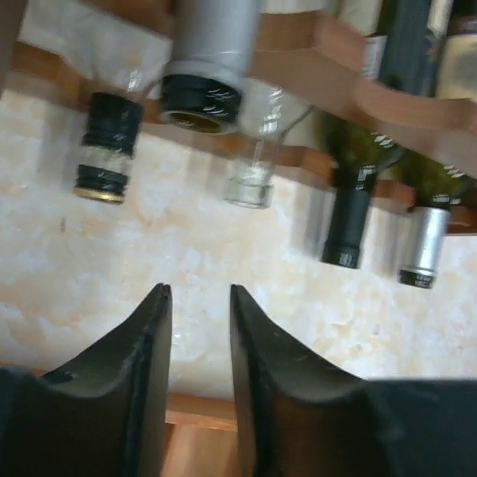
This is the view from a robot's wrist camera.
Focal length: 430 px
Seen from the camera, to align the gripper with the green wine bottle located at (396, 67), should I move the gripper left or right? Return JSON.
Answer:
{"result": "right"}
If the gripper sweeps from the far right of the camera view to the far left, does it pass the green wine bottle located at (396, 67) after or before passing its current position? Return JSON.
Answer:
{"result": "before"}
